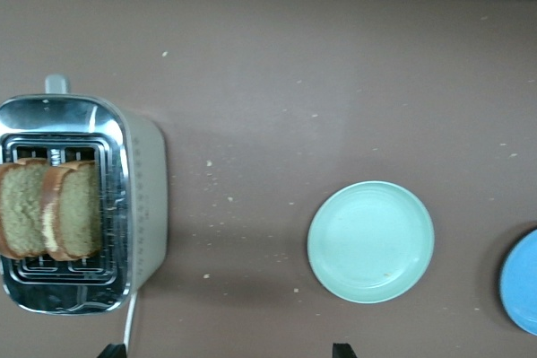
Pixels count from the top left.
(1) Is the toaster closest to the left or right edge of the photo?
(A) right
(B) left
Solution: B
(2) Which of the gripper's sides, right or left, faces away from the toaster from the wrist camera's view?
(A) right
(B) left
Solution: A
